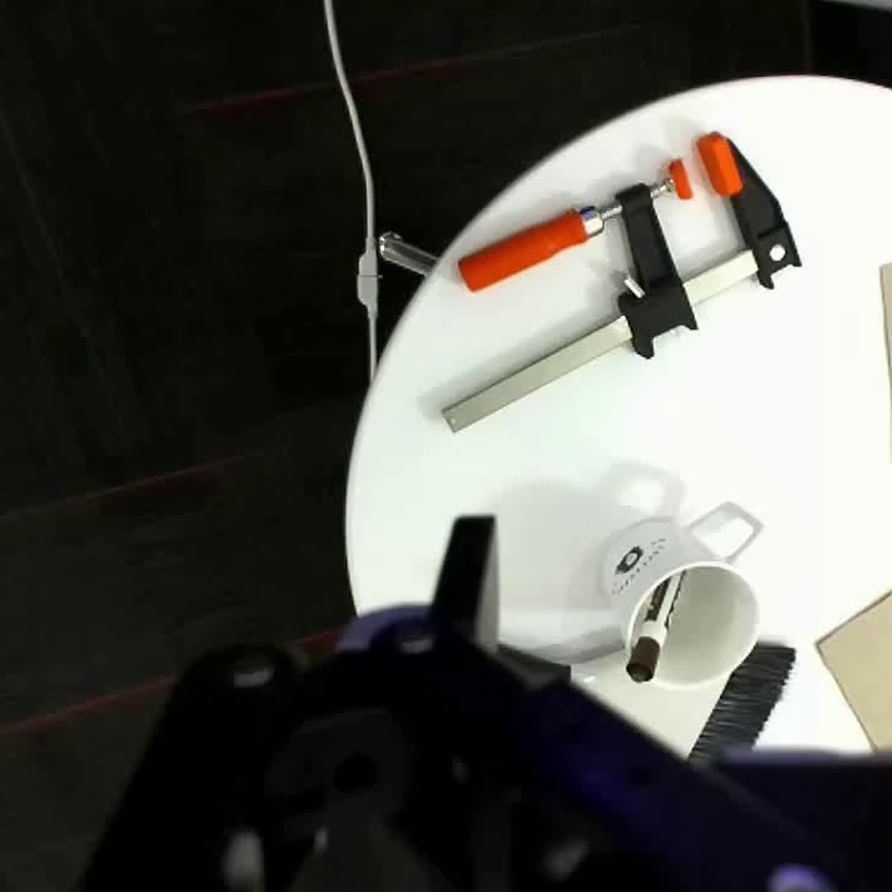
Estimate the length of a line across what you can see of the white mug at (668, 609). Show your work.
Real span ≈ 11.2 cm
Edges: (663, 685), (676, 522)
Span in the image = √((676 - 663)² + (685 - 522)²) = 164 px
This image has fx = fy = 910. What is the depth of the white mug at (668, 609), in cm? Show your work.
Depth = focal length × real span / span in the image = 910 × 11.2 / 164 = 62.1 cm
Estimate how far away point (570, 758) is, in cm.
8.7
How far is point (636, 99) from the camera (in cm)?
128.1
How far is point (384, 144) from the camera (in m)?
1.22
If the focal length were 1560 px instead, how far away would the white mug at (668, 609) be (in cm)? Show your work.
Depth = focal length × real span / span in the image = 1560 × 11.2 / 164 = 106.5 cm
